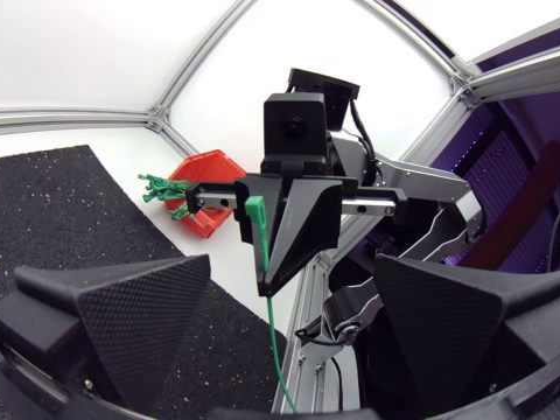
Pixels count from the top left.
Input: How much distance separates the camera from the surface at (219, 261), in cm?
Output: Roughly 55.5 centimeters
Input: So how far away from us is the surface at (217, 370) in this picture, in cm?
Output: Roughly 32.4 centimeters
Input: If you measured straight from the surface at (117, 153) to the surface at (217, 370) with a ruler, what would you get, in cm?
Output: Roughly 53.4 centimeters
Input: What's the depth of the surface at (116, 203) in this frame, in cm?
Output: Roughly 42.6 centimeters
